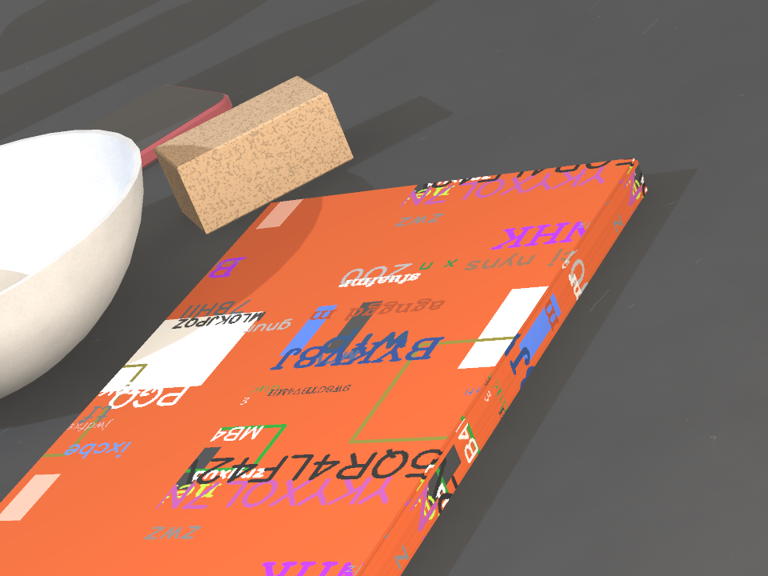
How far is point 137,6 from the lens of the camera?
125.8 cm

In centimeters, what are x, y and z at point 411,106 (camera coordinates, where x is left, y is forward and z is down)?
(-1.3, 93.8, -8.4)

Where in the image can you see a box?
(254, 154)

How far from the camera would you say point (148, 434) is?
0.713 m

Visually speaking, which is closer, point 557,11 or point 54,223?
point 54,223

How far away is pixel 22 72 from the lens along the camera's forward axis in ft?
4.006

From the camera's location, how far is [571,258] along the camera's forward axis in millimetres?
716

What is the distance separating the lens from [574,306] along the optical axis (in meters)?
0.713

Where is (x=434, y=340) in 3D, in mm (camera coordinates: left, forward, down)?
(-17, 697, 18)

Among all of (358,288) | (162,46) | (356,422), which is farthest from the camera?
(162,46)

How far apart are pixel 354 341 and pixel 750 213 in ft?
0.490

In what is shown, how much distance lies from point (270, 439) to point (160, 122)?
37.8 cm

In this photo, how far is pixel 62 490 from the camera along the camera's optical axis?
0.700 metres

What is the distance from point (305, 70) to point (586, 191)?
0.314 m

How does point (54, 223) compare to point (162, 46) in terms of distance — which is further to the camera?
point (162, 46)

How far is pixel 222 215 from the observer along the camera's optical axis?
892mm

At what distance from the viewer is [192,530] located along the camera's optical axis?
644 millimetres

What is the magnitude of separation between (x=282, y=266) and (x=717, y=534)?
0.907 ft
